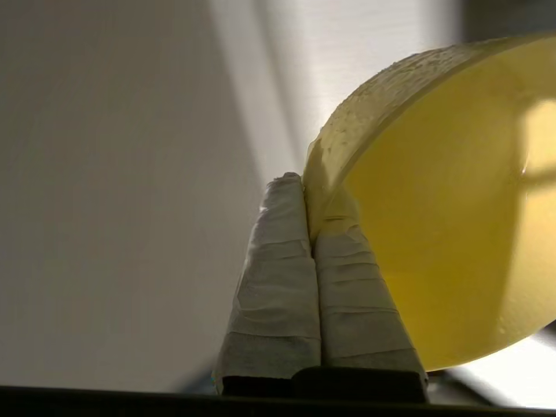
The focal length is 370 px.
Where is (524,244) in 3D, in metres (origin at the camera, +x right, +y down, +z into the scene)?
(0.116, 0.017, 0.177)

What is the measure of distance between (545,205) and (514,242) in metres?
0.022

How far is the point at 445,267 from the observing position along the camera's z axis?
0.191 meters

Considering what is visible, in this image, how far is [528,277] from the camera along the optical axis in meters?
0.176

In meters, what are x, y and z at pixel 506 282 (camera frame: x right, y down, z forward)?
(0.110, 0.036, 0.180)

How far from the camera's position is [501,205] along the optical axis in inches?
7.10

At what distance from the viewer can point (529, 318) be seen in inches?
6.80

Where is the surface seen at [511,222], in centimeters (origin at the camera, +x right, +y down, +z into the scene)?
(11.2, 0.7, 18.0)

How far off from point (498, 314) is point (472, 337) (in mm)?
17

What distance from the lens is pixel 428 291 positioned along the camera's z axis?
0.617ft

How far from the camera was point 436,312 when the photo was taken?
184 millimetres

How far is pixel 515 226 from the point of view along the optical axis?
0.179 metres

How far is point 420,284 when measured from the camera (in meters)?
0.190

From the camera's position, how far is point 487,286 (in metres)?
0.183
